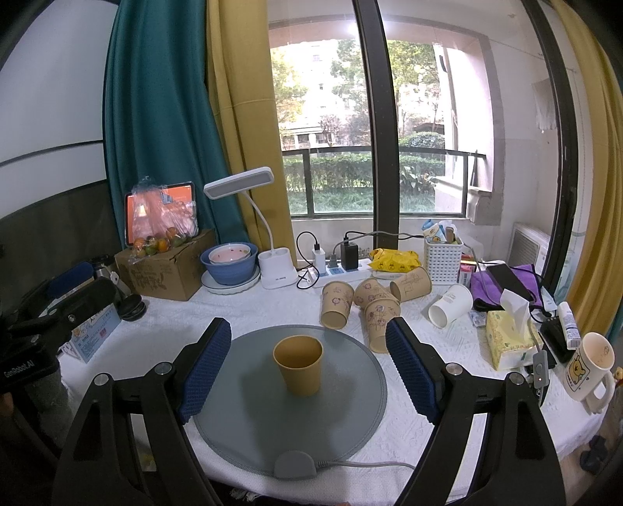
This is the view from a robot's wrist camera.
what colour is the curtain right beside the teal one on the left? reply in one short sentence it's a mustard yellow.
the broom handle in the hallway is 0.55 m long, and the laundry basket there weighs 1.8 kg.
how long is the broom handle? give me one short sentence the broom handle is 0.55 m long.
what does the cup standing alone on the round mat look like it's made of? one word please paper
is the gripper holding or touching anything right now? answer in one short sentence no, the gripper is open and isn't holding anything.
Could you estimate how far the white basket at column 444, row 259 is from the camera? roughly 518 mm
